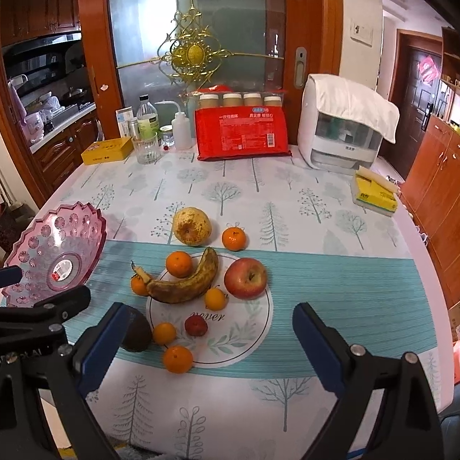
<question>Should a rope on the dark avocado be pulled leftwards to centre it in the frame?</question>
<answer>no</answer>
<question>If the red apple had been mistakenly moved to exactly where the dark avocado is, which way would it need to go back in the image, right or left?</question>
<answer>right</answer>
